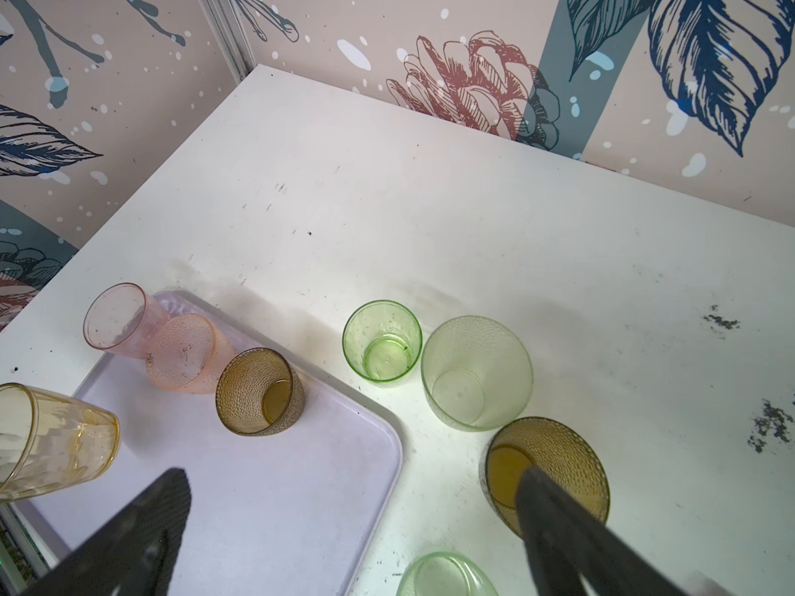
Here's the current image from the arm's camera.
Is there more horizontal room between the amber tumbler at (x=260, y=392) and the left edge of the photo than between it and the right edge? no
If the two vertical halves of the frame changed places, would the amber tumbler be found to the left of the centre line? no
